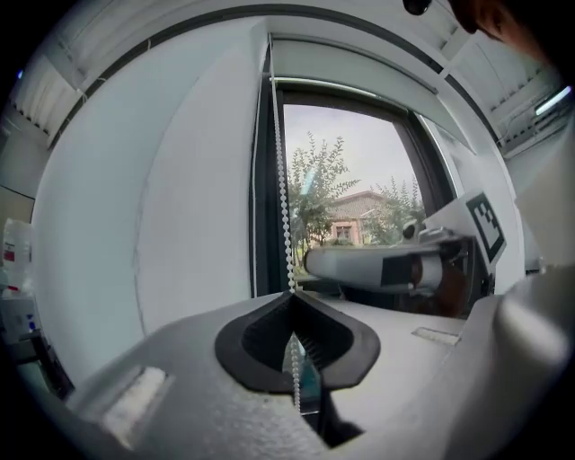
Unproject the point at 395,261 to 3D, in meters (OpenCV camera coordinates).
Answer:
(0.072, 0.023, 0.076)

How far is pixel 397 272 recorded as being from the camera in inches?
2.91

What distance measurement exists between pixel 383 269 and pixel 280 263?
0.24 metres

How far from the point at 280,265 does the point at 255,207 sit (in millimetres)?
138

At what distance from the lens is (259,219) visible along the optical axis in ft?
0.89

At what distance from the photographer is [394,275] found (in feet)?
0.24

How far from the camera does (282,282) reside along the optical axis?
29.2 cm

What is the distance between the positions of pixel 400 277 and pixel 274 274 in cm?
25.9

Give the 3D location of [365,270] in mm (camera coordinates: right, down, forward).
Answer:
(53, 29, 84)

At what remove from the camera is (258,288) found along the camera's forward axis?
0.803 ft

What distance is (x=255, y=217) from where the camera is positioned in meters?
0.27

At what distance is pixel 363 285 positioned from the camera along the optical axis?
83 mm

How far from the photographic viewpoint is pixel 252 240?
25.8 cm

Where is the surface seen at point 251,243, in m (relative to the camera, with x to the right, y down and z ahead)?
(-0.072, 0.031, 0.256)

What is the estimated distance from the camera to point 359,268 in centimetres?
8.6
